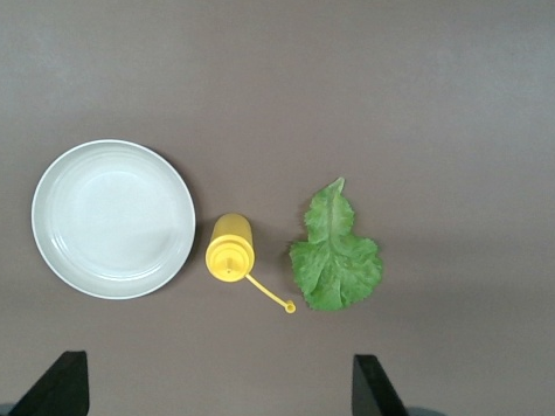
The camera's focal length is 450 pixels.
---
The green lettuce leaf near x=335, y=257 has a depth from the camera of 22.7 inches.
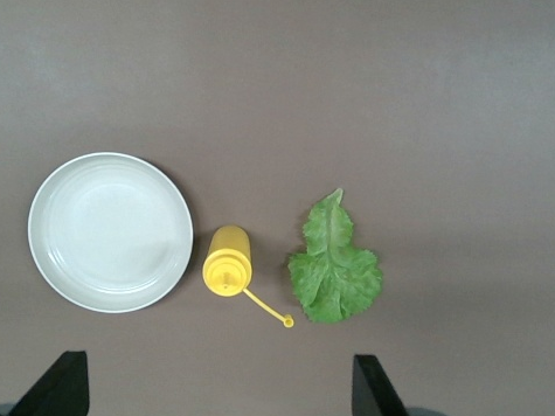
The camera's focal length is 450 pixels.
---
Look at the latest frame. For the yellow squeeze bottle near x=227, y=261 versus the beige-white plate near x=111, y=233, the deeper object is the beige-white plate.
